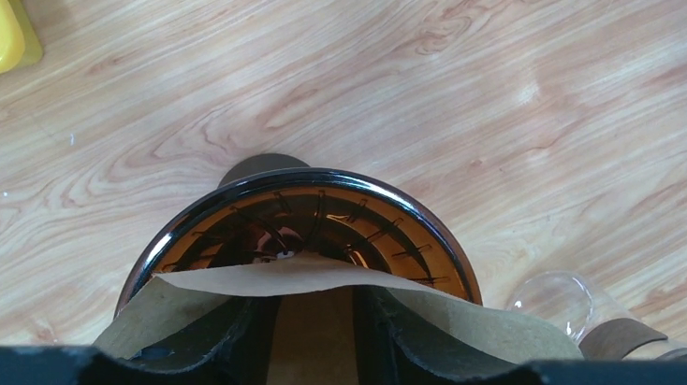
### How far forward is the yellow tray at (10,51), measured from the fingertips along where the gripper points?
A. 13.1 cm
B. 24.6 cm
A.

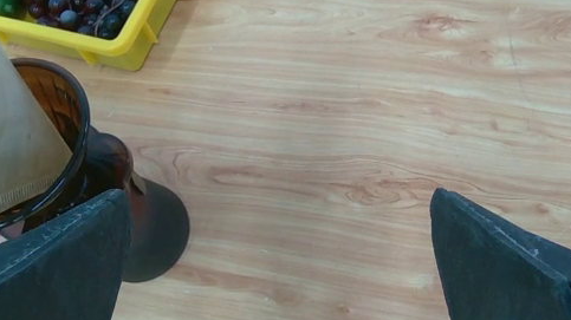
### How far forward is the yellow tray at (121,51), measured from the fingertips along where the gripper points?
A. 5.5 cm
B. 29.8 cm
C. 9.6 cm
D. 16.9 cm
B.

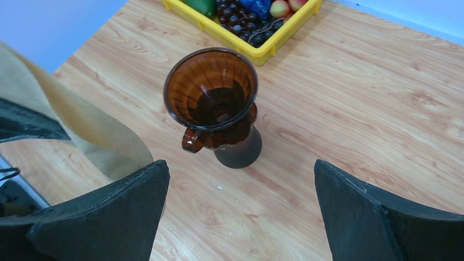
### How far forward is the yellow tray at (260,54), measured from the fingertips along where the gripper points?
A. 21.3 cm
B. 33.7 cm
B.

